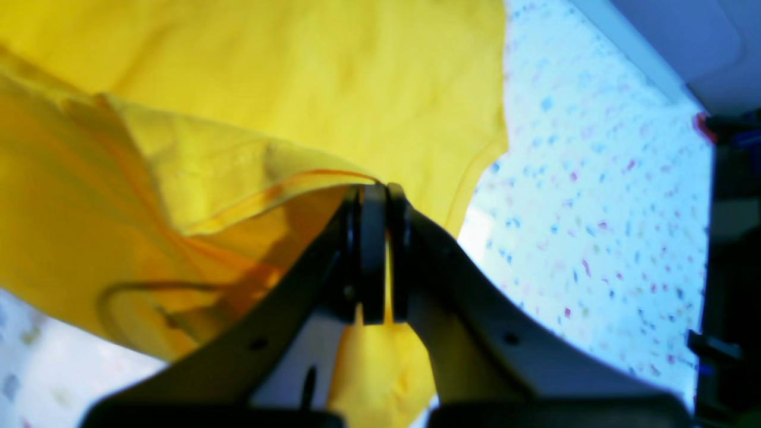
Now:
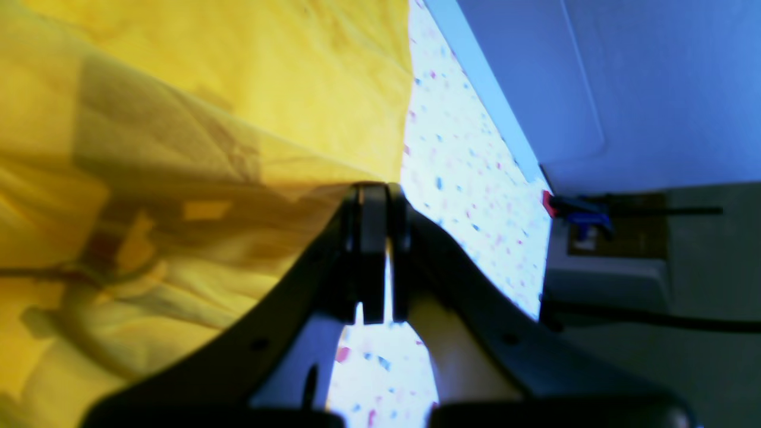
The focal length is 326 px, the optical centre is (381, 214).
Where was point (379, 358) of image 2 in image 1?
[500, 248]
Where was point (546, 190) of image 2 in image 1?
[699, 112]
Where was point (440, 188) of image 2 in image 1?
[547, 107]
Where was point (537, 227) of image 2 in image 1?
[691, 154]
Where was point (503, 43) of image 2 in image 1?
out of view
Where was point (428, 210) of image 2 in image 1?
[538, 128]
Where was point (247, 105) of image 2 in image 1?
[376, 49]
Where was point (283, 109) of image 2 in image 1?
[401, 49]
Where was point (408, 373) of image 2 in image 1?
[531, 270]
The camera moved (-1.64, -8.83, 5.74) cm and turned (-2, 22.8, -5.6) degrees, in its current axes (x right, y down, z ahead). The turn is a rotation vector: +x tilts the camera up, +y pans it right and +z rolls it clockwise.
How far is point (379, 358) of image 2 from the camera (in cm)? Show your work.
Match in image 1: (500, 248)
Lens distortion: small
With the camera's turn undone = (500, 248) rotated by (2, -22.8, 5.6) degrees = (362, 239)
Disparity in y = 239 − 358 = -119 px
Pixels from centre = 239 − 214 = 25 px
Depth = (focal length × move down − pixels from centre × move ahead) ÷ disparity = (326 × (-8.83) − 25 × 5.74) ÷ (-119) = (-2878.58 − 143.5) ÷ (-119) = -3022.08 ÷ (-119) = 25.4 cm
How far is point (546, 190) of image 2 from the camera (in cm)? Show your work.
Match in image 1: (699, 112)
Lens distortion: small
With the camera's turn undone = (699, 112) rotated by (2, -22.8, 5.6) degrees = (517, 144)
Disparity in y = 144 − 190 = -46 px
Pixels from centre = 144 − 214 = -70 px
Depth = (focal length × move down − pixels from centre × move ahead) ÷ disparity = (326 × (-8.83) − (-70) × 5.74) ÷ (-46) = (-2878.58 − (-401.8)) ÷ (-46) = -2476.78 ÷ (-46) = 53.8 cm
